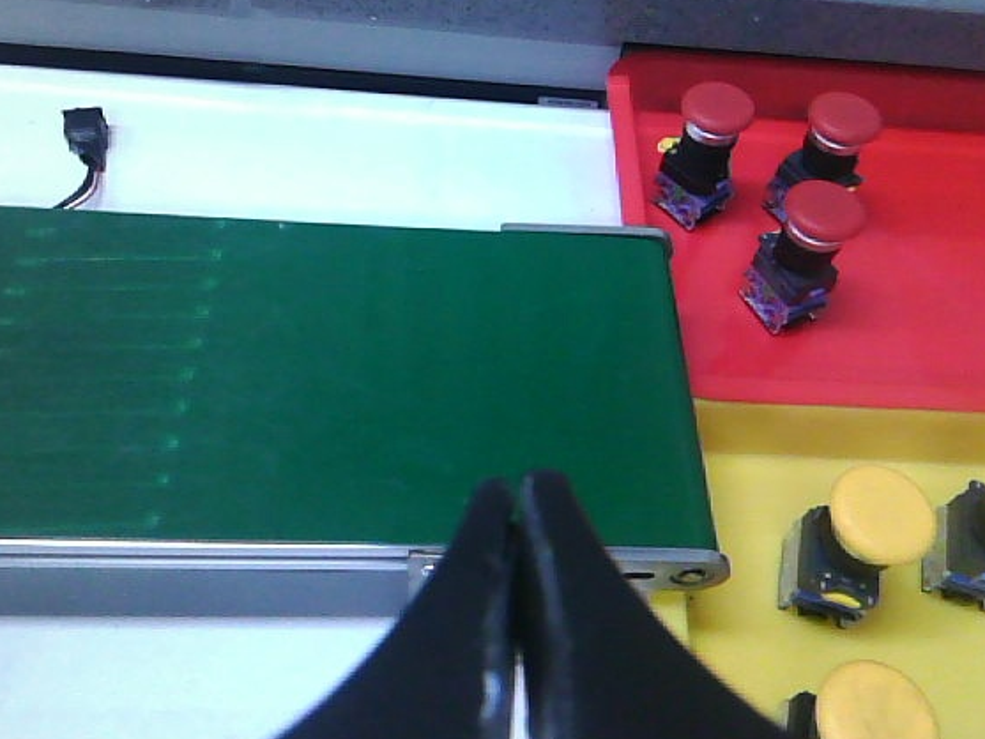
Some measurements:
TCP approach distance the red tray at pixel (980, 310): 34.9 cm
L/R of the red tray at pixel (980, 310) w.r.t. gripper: Right
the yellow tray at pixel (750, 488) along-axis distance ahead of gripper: 24.7 cm
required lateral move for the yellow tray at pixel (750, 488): Right
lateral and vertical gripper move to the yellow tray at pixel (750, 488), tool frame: Right 10.3 cm / down 14.7 cm
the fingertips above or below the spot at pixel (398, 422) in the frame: Below
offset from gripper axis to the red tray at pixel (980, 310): Right 24.7 cm / down 9.8 cm
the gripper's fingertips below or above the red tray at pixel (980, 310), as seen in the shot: Below
